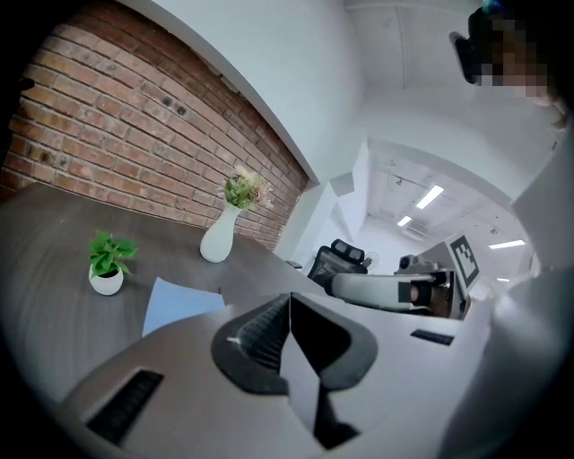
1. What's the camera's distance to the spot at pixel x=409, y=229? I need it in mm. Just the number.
3990
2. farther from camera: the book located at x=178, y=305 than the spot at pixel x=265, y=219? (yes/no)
No
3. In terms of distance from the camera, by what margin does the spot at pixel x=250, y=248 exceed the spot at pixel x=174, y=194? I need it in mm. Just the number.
256
